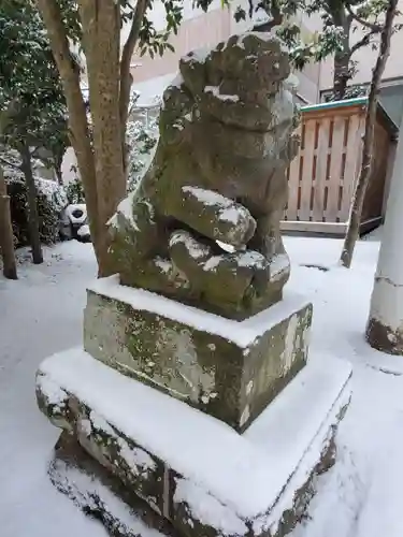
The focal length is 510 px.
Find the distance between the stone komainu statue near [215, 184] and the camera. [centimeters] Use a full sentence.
Along the camera's viewing axis, the stone komainu statue near [215, 184] is 143.9cm out.

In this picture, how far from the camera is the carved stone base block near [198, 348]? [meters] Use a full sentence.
The range from the camera to the carved stone base block near [198, 348] is 1.429m.

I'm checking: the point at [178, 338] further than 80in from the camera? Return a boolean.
False

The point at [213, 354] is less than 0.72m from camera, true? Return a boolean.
False

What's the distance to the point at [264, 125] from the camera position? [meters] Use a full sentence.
The camera is separated from the point at [264, 125] by 1.373m.

